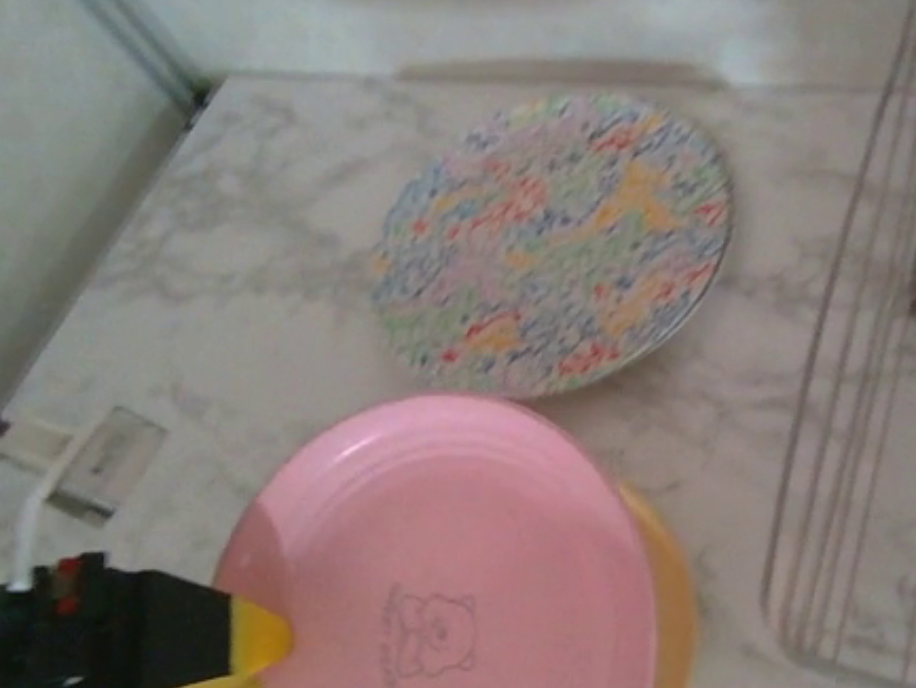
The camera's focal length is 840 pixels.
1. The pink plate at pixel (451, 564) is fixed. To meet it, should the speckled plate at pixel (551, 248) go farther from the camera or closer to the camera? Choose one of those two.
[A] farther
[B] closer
B
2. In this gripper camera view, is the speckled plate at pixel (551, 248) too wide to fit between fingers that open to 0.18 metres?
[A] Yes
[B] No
A
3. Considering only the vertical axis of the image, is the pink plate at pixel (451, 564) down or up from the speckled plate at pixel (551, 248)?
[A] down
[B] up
A
